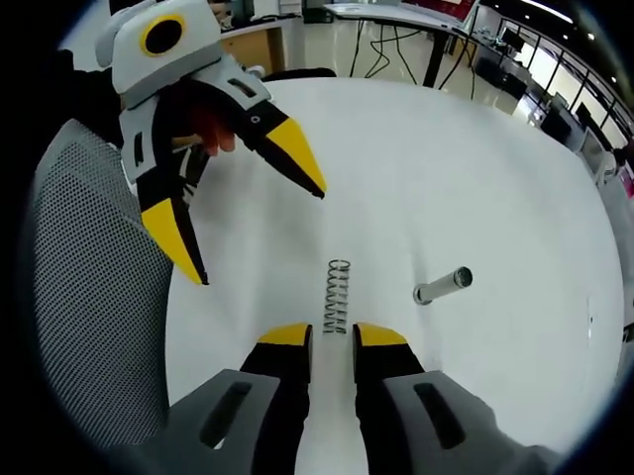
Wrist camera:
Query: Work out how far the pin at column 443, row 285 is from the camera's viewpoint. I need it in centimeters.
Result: Estimated at 10.6 cm.
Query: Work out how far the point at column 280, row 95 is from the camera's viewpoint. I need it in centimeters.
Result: Estimated at 27.8 cm.
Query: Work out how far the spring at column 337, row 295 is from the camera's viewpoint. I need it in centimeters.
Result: Estimated at 14.6 cm.
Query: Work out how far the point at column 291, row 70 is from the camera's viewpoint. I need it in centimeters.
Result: Estimated at 69.2 cm.
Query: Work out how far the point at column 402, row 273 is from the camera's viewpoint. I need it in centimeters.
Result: Estimated at 15.2 cm.
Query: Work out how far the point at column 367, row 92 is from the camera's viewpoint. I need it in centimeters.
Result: Estimated at 27.8 cm.
